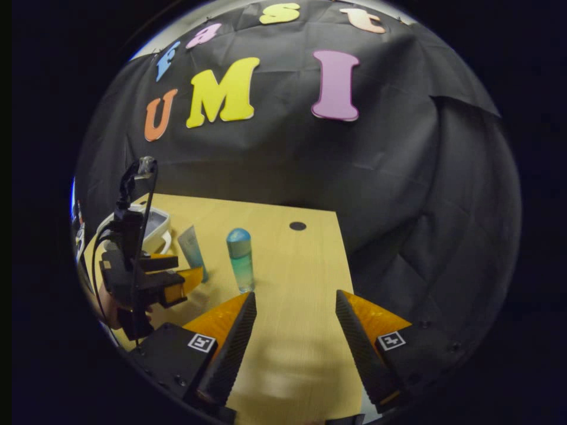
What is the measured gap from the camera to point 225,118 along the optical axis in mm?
664

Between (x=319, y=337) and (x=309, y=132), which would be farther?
(x=309, y=132)

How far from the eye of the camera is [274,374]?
0.663 feet

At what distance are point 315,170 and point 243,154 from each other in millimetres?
290

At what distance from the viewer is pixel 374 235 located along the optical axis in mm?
807

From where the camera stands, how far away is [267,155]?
712mm

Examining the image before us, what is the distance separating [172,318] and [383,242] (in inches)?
34.61

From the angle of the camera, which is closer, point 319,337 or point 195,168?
point 319,337

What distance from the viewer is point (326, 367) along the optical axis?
0.21 metres

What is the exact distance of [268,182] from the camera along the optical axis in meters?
0.76

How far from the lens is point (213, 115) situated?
66.3cm

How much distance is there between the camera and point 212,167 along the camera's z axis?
0.77 metres

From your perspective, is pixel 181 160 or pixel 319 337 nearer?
pixel 319 337

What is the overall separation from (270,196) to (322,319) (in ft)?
1.90

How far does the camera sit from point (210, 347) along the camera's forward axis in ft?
0.20

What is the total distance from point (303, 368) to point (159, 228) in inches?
20.63

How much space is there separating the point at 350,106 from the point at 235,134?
0.45 m

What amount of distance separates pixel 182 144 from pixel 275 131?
41.9 cm

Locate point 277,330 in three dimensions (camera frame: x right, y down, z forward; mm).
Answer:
(-13, 243, 292)

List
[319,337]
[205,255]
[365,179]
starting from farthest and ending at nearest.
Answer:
1. [365,179]
2. [205,255]
3. [319,337]

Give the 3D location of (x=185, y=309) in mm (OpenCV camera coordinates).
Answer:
(-205, 216, 313)

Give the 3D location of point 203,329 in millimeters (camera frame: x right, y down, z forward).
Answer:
(-47, 73, 84)

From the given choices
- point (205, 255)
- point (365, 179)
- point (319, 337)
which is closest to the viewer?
point (319, 337)
